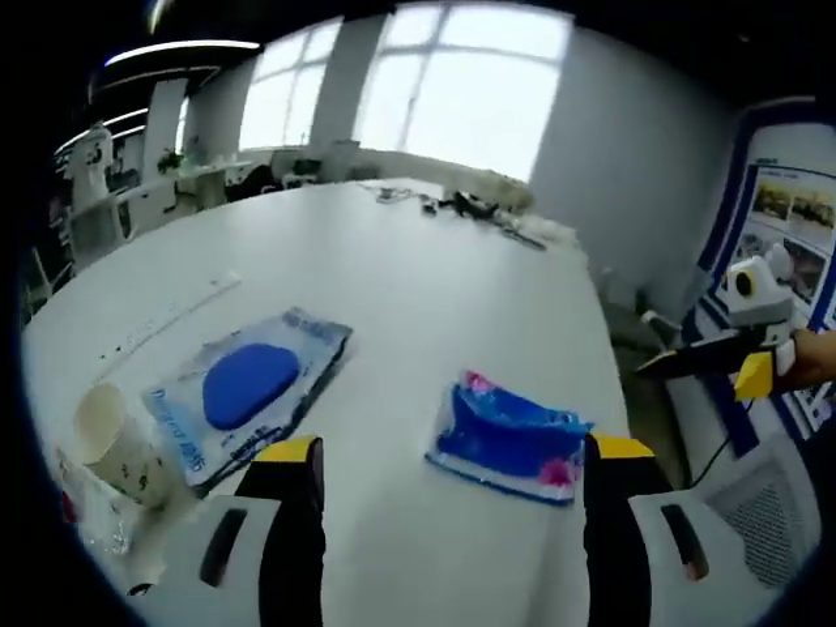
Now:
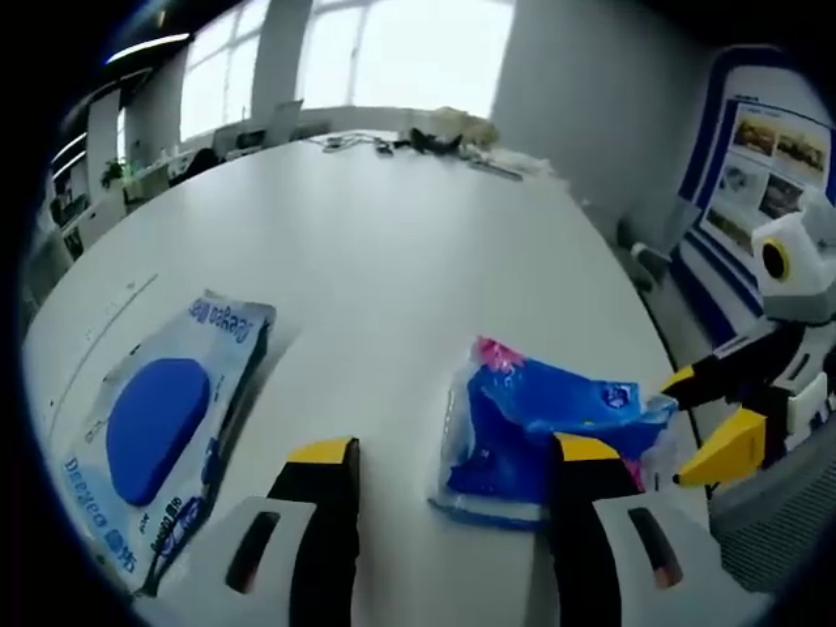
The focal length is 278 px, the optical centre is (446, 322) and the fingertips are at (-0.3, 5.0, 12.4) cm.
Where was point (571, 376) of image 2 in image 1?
[529, 403]
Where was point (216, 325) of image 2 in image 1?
[305, 332]
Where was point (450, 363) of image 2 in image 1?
[445, 380]
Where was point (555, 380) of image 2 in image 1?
[516, 402]
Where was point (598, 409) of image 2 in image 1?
[538, 422]
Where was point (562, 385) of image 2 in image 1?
[521, 406]
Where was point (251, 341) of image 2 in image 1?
[335, 347]
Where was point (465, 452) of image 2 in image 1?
[447, 430]
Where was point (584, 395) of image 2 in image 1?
[536, 414]
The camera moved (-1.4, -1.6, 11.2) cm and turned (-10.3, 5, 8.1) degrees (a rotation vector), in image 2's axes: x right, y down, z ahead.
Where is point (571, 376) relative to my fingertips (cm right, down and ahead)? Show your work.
Match in image 1: (529, 403)
Lens distortion: small
Without the rotation = (529, 403) rotated by (10.3, -5, -8.1) degrees = (508, 340)
Parallax in x = 508 - 571 = -63 px
Pixels from centre = 508 - 446 = 62 px
Depth = (focal length * move right - pixels from centre * move ahead) / parallax = (278 * (-1.4) - 62 * 11.2) / (-63) = (-389.2 - 694.4) / (-63) = -1083.6 / (-63) = 17.2 cm
Right of the camera: about 8.4 cm
Down from the camera: about 3.7 cm
Offset = (right, down, depth) - fingertips = (8.4, 3.7, 17.2) - (-0.3, 5.0, 12.4) = (8.7, -1.3, 4.8) cm
Between the fingers? no
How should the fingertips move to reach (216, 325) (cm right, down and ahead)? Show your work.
Match in image 1: (305, 332)
Lens distortion: too large to triangulate
Estimated depth: about 14.4 cm
Right of the camera: about -16.1 cm
Down from the camera: about 0.3 cm
Offset = (right, down, depth) - fingertips = (-16.1, 0.3, 14.4) - (-0.3, 5.0, 12.4) = (-15.8, -4.7, 2.0) cm
Between the fingers? no
